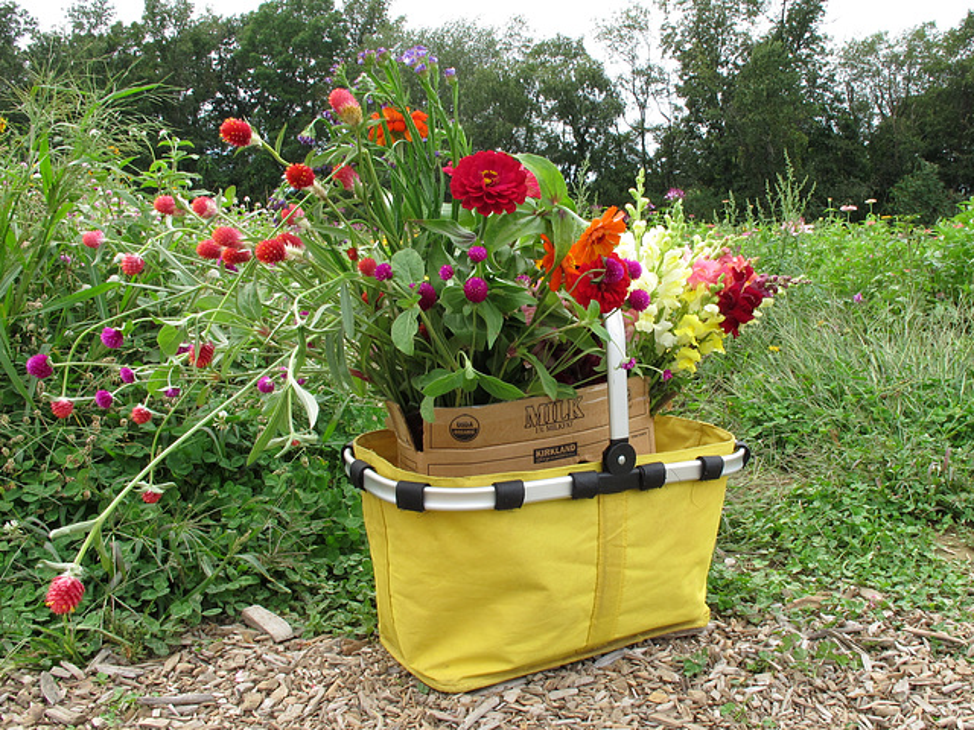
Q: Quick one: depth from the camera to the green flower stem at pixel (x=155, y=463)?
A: The camera is 941 mm from the green flower stem at pixel (x=155, y=463).
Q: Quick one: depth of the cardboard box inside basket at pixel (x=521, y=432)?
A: The camera is 1076 mm from the cardboard box inside basket at pixel (x=521, y=432).
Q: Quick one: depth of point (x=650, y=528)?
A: The camera is 1153 mm from point (x=650, y=528).
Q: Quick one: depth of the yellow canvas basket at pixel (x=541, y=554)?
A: The camera is 1089 mm from the yellow canvas basket at pixel (x=541, y=554).
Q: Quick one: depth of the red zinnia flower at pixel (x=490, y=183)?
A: The camera is 930 mm from the red zinnia flower at pixel (x=490, y=183).
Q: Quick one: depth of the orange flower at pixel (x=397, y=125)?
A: The camera is 1062 mm from the orange flower at pixel (x=397, y=125).
